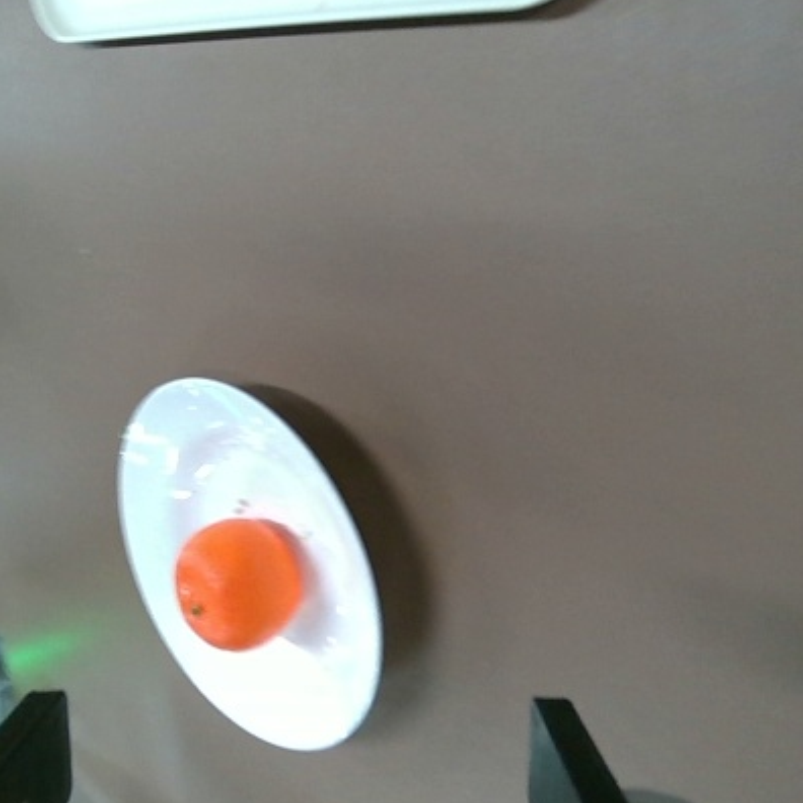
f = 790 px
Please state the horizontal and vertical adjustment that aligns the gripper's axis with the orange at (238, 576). 2.0 inches left and 2.0 inches down
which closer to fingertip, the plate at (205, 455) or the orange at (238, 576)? orange
